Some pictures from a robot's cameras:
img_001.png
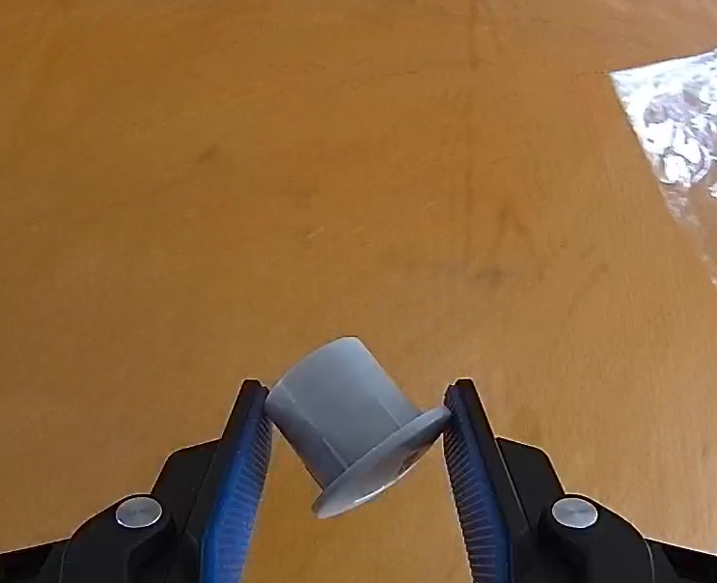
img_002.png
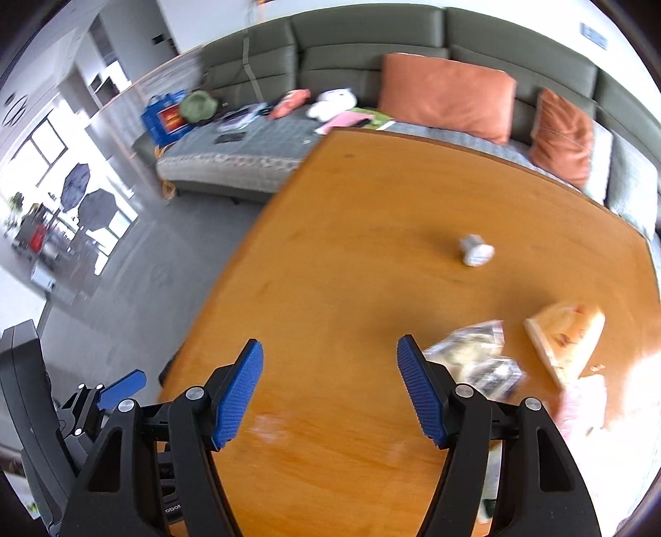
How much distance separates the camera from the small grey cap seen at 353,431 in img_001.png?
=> approx. 11.0 centimeters
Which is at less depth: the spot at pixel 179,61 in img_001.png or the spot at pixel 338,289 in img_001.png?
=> the spot at pixel 338,289 in img_001.png
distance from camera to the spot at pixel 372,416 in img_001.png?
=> approx. 11.1 centimeters
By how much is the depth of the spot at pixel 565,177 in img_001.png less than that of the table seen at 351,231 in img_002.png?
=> 6.5 centimeters
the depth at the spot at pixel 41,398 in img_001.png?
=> approx. 17.4 centimeters
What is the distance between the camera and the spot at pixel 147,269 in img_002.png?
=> approx. 135.1 centimeters
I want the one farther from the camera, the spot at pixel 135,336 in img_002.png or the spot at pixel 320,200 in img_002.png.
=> the spot at pixel 135,336 in img_002.png
